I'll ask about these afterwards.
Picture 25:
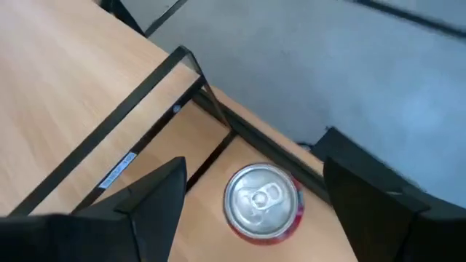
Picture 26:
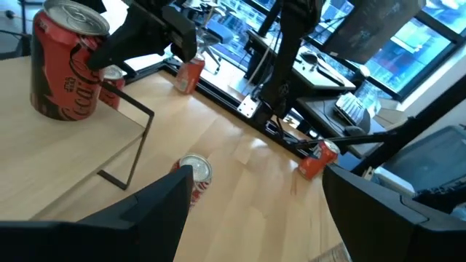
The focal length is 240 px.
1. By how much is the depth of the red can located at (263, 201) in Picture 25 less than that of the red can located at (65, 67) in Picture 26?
7.2 cm
